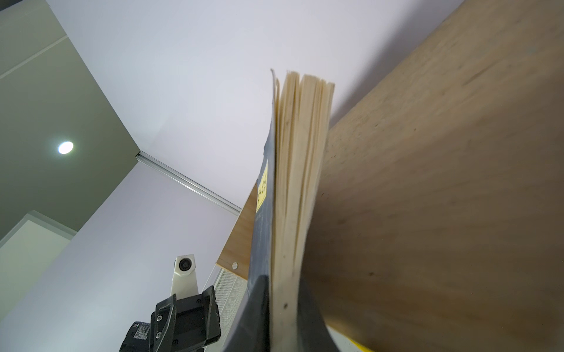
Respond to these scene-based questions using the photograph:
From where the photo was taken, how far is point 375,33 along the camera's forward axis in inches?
7.55

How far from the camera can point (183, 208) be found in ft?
2.795

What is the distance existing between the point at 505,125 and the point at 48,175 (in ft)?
8.438

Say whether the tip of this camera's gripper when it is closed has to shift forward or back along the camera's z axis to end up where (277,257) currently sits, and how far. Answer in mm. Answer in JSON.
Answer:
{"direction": "back", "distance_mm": 21}

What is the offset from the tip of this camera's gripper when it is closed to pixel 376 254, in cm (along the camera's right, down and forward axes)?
(4.8, -1.2, 0.1)

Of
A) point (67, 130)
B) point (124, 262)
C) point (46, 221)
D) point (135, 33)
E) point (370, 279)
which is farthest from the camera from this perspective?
point (67, 130)

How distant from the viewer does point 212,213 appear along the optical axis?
88.5 centimetres

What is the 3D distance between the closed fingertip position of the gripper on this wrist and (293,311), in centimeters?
2.5

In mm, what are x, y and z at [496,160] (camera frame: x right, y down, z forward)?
(75, -3, 68)

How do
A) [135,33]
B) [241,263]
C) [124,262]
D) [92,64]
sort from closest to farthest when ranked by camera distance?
[241,263] < [135,33] < [92,64] < [124,262]

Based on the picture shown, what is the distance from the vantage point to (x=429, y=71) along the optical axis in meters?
0.131

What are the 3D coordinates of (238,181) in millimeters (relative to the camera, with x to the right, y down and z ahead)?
(-133, 31, 652)

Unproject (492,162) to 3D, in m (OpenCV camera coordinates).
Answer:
(0.075, -0.003, 0.069)

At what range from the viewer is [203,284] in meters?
0.788

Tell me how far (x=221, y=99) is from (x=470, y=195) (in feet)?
1.184

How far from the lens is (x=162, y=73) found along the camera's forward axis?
1.208ft

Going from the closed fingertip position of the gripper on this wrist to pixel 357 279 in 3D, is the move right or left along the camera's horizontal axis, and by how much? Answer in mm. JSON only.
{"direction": "right", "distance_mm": 41}

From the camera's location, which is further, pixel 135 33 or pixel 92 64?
pixel 92 64

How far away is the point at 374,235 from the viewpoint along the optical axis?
4.08 inches

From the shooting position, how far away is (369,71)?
22.0 cm

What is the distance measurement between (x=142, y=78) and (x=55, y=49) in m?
1.632

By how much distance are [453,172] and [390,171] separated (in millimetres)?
36

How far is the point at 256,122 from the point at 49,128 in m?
2.067

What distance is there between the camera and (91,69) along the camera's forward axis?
45.5cm

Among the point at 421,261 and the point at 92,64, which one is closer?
the point at 421,261

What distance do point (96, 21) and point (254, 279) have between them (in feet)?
1.517

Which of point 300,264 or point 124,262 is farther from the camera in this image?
point 124,262
